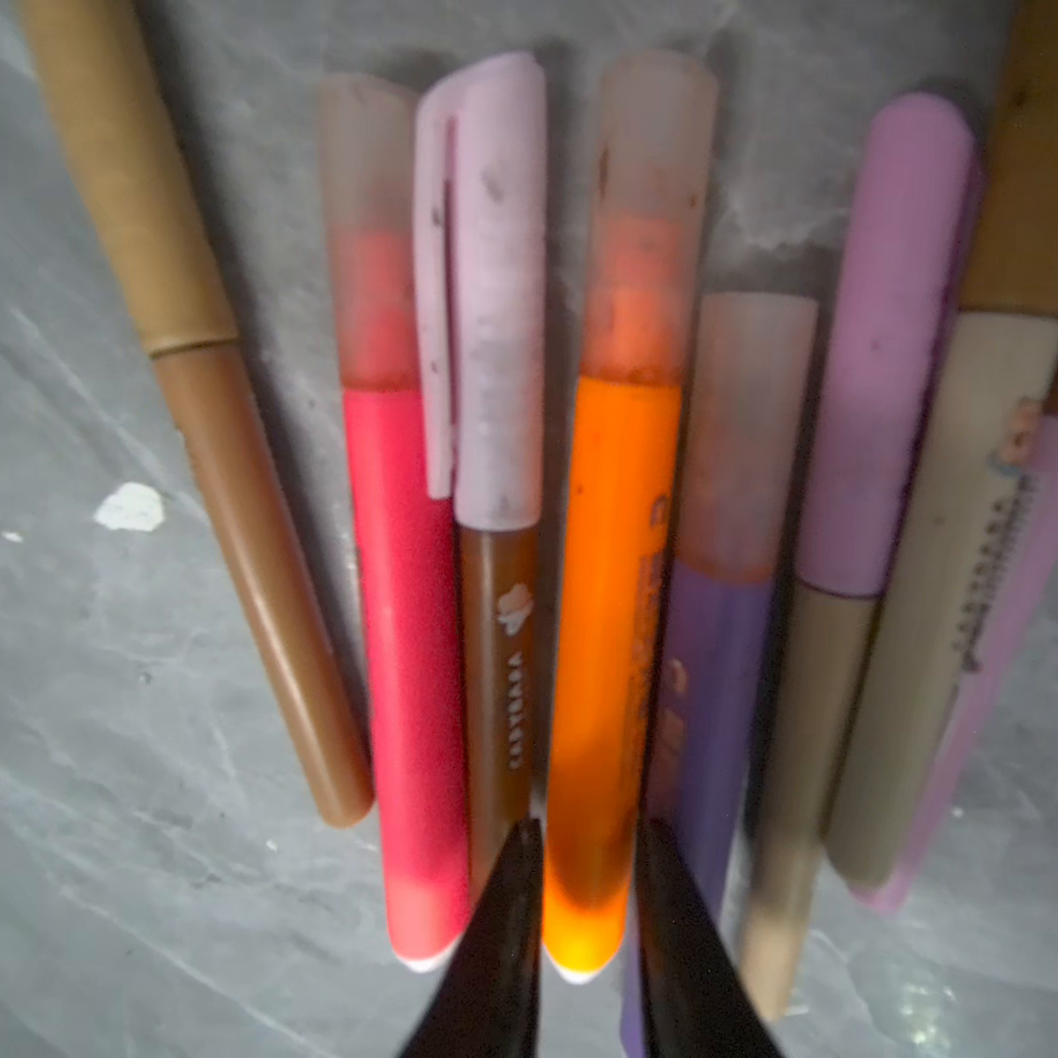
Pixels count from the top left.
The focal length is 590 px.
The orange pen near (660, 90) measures 14 mm across.
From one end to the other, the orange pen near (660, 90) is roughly 134 mm.
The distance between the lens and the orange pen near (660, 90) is 73 mm.
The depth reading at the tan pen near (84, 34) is 76 mm.
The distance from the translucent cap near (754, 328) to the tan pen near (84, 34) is 93 mm.
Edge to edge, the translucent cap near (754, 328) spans 15 mm.
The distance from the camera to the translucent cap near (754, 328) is 78 mm.
